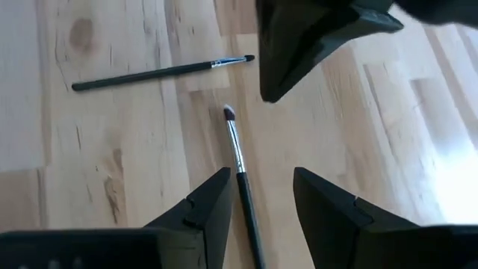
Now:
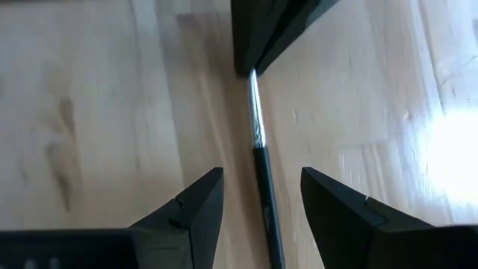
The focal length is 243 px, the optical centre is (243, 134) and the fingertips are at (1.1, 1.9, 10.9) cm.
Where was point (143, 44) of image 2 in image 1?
[167, 112]
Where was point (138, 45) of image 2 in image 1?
[164, 113]
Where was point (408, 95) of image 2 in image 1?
[361, 138]
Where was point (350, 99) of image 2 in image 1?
[315, 142]
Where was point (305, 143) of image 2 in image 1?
[282, 176]
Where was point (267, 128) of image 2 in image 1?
[249, 161]
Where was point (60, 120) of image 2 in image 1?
[113, 163]
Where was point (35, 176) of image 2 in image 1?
[97, 200]
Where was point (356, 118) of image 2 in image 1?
[320, 156]
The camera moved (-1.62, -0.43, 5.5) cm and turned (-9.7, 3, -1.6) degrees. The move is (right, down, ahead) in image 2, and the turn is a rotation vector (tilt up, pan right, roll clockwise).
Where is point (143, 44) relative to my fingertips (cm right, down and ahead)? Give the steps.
Match in image 1: (167, 112)
Lens distortion: small, but there's too little parallax to triangulate reliably
Estimated depth ≈ 12.1 cm
Right of the camera = (x − centre x) × depth ÷ focal length = (143 − 243) × 12.1 ÷ 243 = -5.0 cm
Down from the camera = (y − centre y) × depth ÷ focal length = (44 − 134) × 12.1 ÷ 243 = -4.5 cm
From the fingertips = (right, down, depth) − fingertips = (-5.0, -4.5, 12.1) − (1.1, 1.9, 10.9) = (-6.1, -6.4, 1.2) cm
Is that point where the fingertips would close? no
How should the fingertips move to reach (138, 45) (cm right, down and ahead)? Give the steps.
Match in image 1: (164, 113)
Lens distortion: small
Without the rotation = (164, 113) rotated by (9.7, -3, 1.6) degrees = (148, 67)
Shift in y = 67 − 45 = 22 px
Pixels from centre = 67 − 134 = -67 px
Depth = (focal length × move down − pixels from centre × move ahead) ÷ shift = (243 × (-0.43) − (-67) × 5.5) ÷ 22 = (-104.49 − (-368.5)) ÷ 22 = 264.01 ÷ 22 = 12.0 cm
Right of the camera = (x − centre x) × depth ÷ focal length = (138 − 243) × 12.0 ÷ 243 = -5.2 cm
Down from the camera = (y − centre y) × depth ÷ focal length = (45 − 134) × 12.0 ÷ 243 = -4.4 cm
From the fingertips = (right, down, depth) − fingertips = (-5.2, -4.4, 12.0) − (1.1, 1.9, 10.9) = (-6.3, -6.3, 1.1) cm
Is that point where the fingertips would close? no
